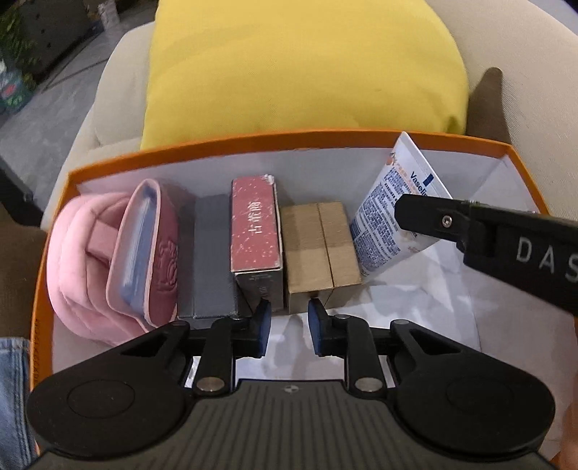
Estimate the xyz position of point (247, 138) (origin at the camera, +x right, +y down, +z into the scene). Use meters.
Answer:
(-0.023, -0.055, 0.134)

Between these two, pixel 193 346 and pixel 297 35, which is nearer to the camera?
pixel 193 346

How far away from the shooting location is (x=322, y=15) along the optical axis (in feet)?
0.580

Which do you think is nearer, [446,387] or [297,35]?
[446,387]

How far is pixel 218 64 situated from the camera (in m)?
0.182

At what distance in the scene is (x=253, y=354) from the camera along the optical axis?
93 millimetres

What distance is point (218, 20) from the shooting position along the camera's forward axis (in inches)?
7.01

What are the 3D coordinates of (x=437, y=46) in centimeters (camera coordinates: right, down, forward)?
(13.3, -17.7, 16.6)

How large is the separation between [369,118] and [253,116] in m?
0.092

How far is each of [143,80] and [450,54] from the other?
14.92 inches

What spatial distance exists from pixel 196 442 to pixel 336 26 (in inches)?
10.81

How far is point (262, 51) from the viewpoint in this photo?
180mm

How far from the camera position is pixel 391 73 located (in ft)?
0.597

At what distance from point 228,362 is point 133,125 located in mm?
361

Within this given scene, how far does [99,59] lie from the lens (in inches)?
49.03

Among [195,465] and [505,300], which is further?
[505,300]

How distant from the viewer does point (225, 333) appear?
88 mm
